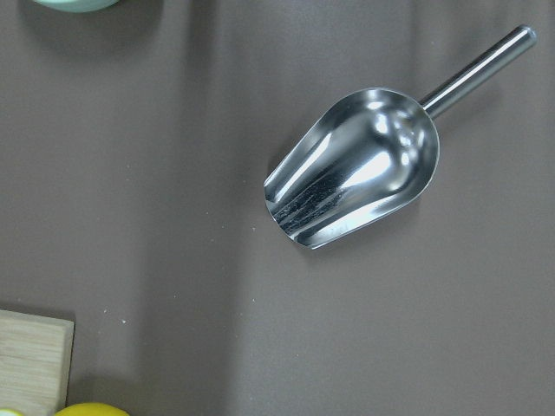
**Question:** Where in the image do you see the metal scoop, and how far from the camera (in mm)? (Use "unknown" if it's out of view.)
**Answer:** (356, 165), 328 mm

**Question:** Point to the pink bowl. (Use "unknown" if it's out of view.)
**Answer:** unknown

